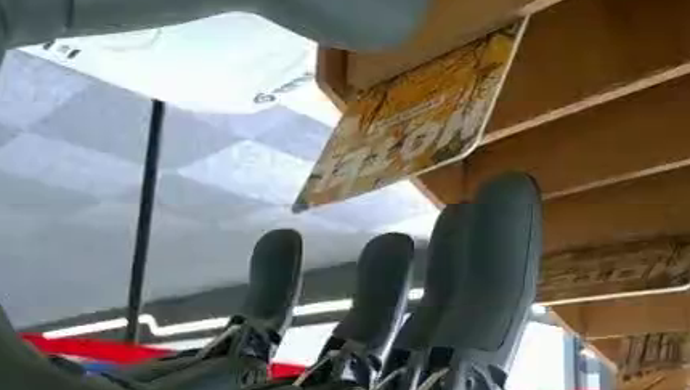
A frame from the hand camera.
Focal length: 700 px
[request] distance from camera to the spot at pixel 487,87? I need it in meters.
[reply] 0.14 m
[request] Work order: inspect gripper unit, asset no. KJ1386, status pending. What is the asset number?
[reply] The asset number is KJ1386.
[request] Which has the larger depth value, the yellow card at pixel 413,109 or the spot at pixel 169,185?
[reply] the spot at pixel 169,185
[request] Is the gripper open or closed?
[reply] It looks open
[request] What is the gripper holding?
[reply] It doesn't appear to be holding anything.
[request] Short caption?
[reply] Dark robot fingers near wooden shelves
